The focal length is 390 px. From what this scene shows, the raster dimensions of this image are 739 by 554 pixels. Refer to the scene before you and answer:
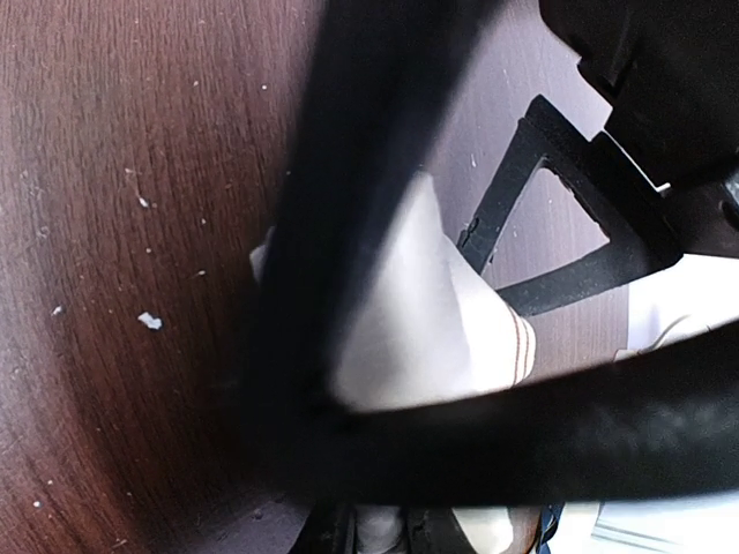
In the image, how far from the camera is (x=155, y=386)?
7.0cm

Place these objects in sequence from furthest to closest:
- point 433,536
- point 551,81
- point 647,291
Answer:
point 647,291, point 551,81, point 433,536

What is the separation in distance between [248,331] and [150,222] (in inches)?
1.31

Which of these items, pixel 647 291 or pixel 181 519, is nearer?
pixel 181 519

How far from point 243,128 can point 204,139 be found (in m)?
0.010

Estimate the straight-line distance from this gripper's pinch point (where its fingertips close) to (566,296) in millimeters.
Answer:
76

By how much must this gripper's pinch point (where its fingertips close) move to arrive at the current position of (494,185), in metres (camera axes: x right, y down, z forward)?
(0.036, -0.082, 0.025)

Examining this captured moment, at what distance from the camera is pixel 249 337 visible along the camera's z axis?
0.086m

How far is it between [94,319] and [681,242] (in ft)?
0.479

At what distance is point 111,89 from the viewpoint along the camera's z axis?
60 mm

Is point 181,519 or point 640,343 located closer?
point 181,519

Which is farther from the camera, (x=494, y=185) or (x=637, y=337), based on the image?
(x=637, y=337)

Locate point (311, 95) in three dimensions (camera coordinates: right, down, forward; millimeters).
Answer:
(-17, -48, 96)

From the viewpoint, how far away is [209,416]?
0.258 feet

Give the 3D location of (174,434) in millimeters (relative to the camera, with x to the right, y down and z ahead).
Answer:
(-43, 35, 73)

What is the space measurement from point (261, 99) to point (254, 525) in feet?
0.356

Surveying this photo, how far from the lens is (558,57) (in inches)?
9.80

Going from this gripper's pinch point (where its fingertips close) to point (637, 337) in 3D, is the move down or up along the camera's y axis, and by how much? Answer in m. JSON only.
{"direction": "down", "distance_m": 0.037}

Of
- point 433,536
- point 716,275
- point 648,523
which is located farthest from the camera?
point 648,523

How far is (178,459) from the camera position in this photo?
0.073m

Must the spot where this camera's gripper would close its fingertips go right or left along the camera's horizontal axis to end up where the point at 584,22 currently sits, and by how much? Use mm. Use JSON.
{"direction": "right", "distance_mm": 36}

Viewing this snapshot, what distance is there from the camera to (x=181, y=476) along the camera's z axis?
7.3 centimetres

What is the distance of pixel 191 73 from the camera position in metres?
0.072

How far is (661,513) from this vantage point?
477 millimetres

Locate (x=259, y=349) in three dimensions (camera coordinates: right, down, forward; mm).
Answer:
(-26, 17, 84)

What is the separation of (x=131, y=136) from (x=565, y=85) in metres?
0.299

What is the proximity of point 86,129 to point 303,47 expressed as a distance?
6.0 cm
